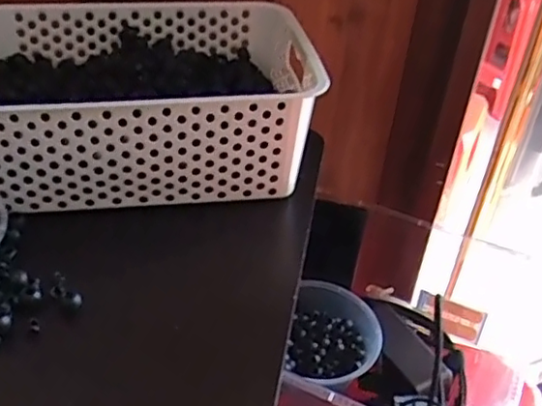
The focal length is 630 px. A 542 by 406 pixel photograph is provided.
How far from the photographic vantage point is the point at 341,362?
2.328 feet

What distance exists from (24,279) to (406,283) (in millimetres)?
528

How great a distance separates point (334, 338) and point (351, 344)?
2.1cm

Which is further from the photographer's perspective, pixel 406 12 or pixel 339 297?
pixel 339 297

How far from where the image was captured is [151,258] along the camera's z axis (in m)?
0.572

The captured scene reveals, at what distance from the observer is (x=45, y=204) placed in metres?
0.515

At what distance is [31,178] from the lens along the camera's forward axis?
0.493 metres

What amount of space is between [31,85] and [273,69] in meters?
0.231

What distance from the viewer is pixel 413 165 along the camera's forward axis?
0.914 meters

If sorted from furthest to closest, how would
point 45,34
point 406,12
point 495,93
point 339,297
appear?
point 495,93
point 339,297
point 406,12
point 45,34

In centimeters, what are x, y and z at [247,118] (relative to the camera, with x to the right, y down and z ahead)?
(-1.8, -6.6, 49.0)

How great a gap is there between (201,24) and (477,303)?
0.706 meters

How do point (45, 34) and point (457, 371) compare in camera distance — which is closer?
point (45, 34)

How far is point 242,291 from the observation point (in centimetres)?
61.1

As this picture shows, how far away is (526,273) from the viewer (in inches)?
40.37

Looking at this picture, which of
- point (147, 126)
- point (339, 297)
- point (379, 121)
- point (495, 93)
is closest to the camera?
point (147, 126)

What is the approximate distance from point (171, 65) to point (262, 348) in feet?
0.954

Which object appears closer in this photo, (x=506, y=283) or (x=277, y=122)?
(x=277, y=122)

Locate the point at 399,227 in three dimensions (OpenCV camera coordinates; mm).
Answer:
(160, 31, 799)

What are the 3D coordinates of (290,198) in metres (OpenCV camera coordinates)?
(0.018, -0.004, 0.580)

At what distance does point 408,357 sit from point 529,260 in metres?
0.382

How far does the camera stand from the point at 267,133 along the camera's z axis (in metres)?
0.506

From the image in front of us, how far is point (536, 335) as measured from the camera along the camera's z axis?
1.132 metres
